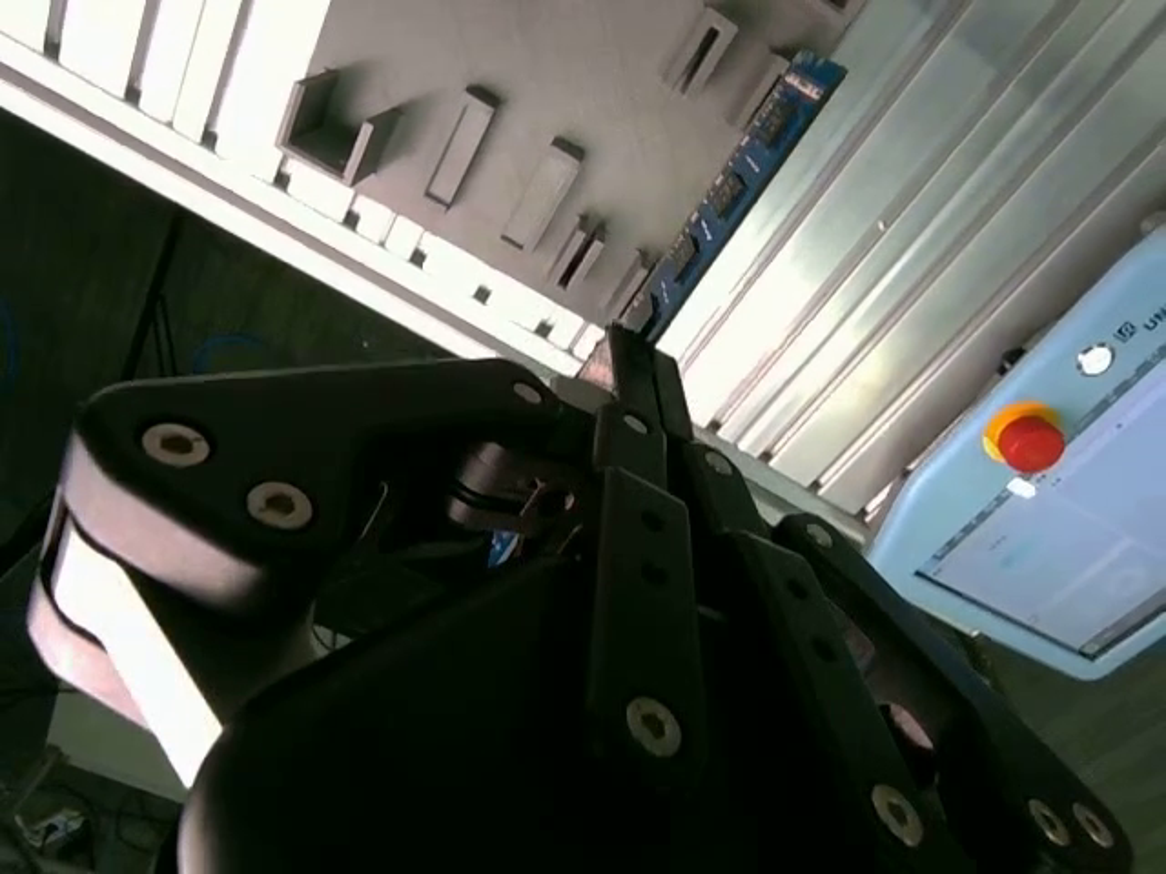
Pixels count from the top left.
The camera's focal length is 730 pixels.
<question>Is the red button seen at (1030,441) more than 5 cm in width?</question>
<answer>no</answer>
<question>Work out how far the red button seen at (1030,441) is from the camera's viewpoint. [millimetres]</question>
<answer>362 mm from the camera.</answer>
